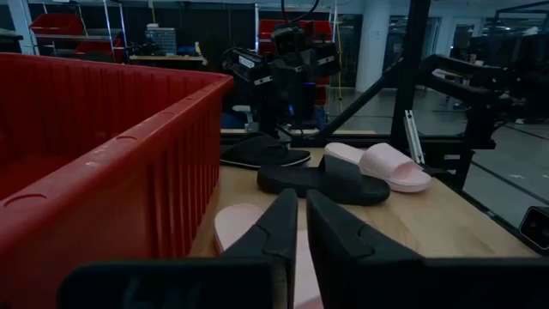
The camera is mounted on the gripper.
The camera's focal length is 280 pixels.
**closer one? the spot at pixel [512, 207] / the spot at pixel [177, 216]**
The spot at pixel [177, 216].

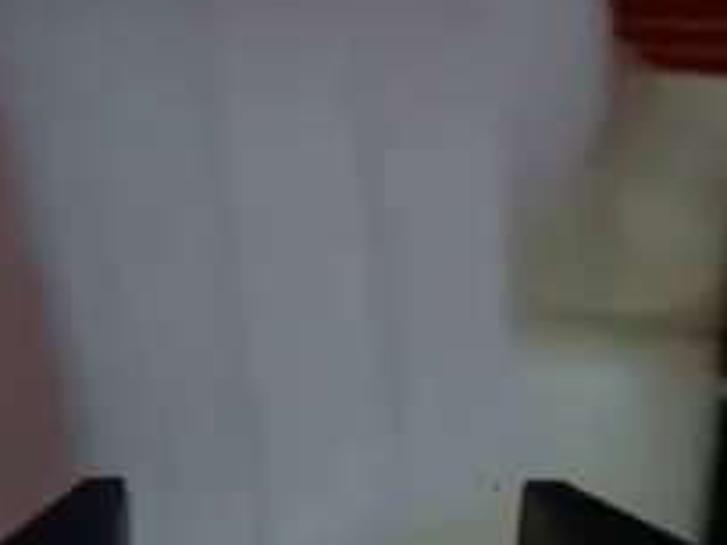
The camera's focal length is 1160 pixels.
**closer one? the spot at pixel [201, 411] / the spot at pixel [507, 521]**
The spot at pixel [201, 411].

